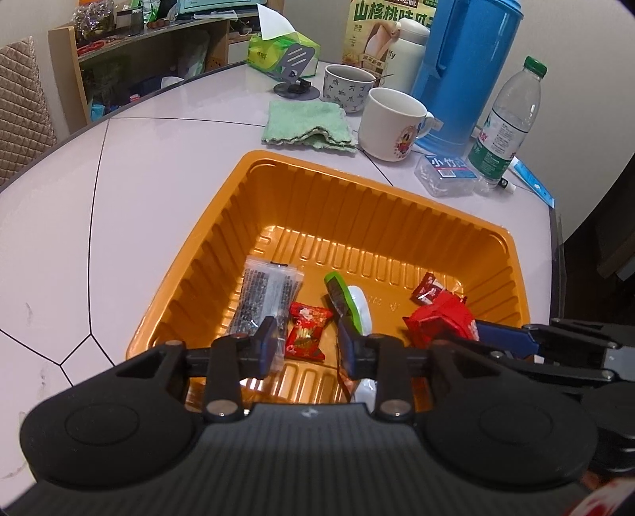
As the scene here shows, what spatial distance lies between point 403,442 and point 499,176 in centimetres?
43.7

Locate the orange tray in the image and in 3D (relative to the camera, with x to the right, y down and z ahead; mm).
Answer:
(278,222), at (-31, -28, 290)

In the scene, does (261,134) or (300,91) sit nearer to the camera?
(261,134)

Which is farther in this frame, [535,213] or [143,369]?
[535,213]

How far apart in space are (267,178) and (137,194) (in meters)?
0.163

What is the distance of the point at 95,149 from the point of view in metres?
0.335

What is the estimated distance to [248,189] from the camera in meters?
0.247

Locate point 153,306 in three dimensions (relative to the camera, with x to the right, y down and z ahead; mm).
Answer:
(-92, 33, 155)

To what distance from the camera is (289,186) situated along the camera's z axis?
10.42 inches

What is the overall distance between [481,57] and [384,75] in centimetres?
21.0

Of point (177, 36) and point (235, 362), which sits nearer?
point (235, 362)

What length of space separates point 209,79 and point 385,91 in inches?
14.18

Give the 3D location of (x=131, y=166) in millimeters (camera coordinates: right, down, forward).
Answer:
(-230, -109, 322)

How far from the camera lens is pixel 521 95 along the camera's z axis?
0.273m

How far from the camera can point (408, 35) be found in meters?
0.394

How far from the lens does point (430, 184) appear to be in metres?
0.371

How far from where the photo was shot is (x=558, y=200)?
0.814 metres

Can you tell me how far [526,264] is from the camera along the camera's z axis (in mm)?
329
